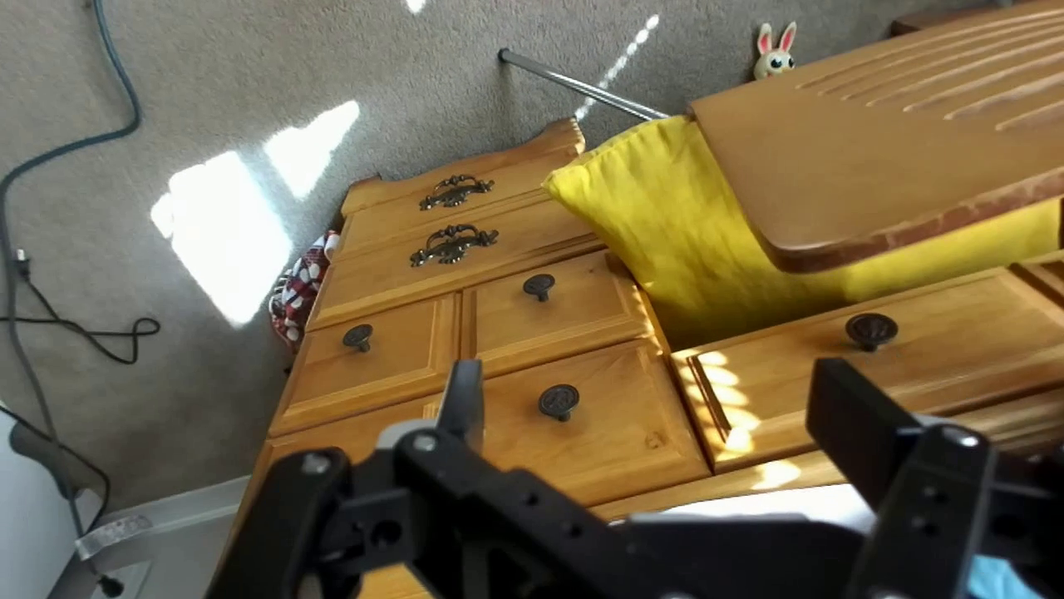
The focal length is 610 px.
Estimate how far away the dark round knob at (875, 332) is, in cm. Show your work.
Real size ≈ 2.9 cm
Endpoints: (858, 315), (886, 343)
Size in the image = sqrt((886 - 858)^2 + (343 - 315)^2) = 40 px
Depth = focal length * real size / size in the image = 610 * 2.9 / 40 = 44.2 cm
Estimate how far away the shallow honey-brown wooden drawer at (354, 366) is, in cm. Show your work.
Real size ≈ 17.6 cm
Endpoints: (287, 385), (457, 338)
Size in the image = sqrt((457 - 287)^2 + (385 - 338)^2) = 176 px
Depth = focal length * real size / size in the image = 610 * 17.6 / 176 = 61.0 cm
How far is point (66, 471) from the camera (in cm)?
129.1
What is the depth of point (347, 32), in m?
0.88
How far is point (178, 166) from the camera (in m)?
0.97
